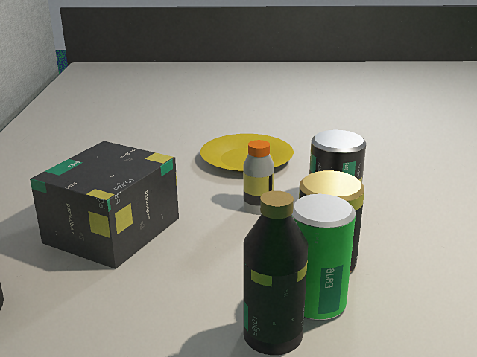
What's the camera's distance to the plate seen at (237, 150)?
a: 116 mm
b: 998 mm
c: 488 mm
d: 238 mm
b
Can you tell if the box seen at (106, 201) is closer to the camera than the bottle seen at (274, 277)?
a: Yes
b: No
b
How far back from the lens is the can seen at (326, 252)?
a: 1066 mm
b: 3881 mm
c: 559 mm
d: 2034 mm
c
